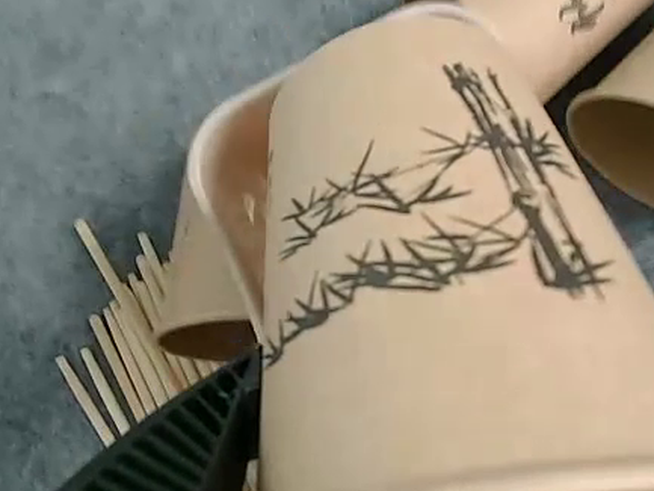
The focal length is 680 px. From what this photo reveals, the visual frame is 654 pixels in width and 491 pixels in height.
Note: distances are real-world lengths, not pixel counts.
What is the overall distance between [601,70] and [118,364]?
0.816 ft

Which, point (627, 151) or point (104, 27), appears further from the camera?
point (104, 27)

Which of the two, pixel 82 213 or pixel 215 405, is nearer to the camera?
pixel 215 405

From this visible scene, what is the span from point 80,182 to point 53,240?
0.033 metres

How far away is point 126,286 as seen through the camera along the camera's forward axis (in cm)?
32.2

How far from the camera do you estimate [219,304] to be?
0.231 m

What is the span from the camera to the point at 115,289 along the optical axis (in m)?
0.323

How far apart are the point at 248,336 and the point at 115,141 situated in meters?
0.123

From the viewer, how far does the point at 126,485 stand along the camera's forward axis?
0.094m

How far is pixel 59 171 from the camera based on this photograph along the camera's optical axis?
340mm

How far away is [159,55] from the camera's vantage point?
33.6cm

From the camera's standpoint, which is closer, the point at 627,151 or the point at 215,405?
the point at 215,405

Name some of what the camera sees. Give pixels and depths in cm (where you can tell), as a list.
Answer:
- fallen cup [203, 304]: 23.5 cm
- held cup [456, 318]
- wooden chopsticks [117, 352]: 32.0 cm

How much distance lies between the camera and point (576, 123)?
0.853 feet

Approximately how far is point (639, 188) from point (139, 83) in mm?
230

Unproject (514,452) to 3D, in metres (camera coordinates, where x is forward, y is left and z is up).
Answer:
(0.082, -0.022, -0.025)

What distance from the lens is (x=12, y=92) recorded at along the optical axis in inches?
13.85

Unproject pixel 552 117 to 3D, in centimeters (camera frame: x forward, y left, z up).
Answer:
(29.2, -9.3, 5.3)
